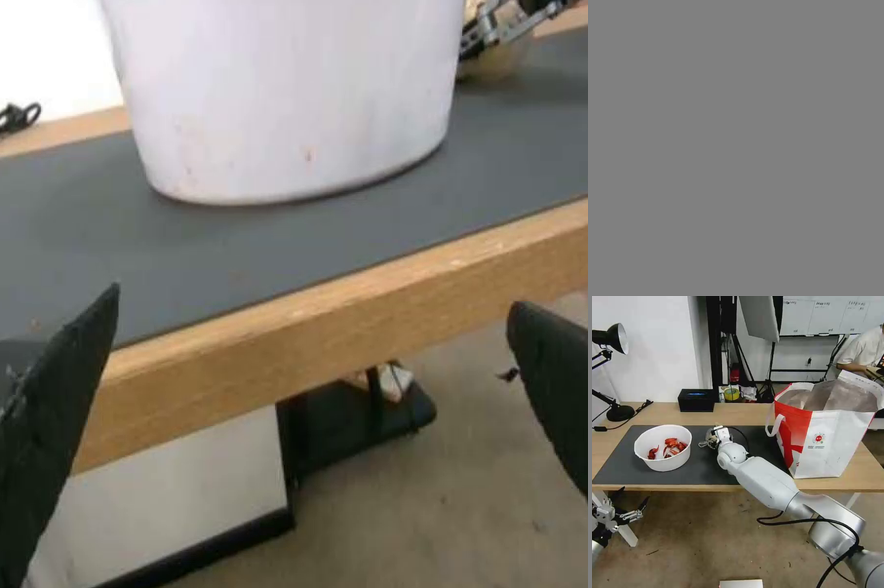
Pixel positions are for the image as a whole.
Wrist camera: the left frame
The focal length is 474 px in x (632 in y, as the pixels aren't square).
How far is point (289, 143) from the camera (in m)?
0.233
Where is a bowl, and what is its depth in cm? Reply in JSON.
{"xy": [294, 76], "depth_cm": 21.9}
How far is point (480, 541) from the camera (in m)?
1.030
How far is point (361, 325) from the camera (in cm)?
18.8
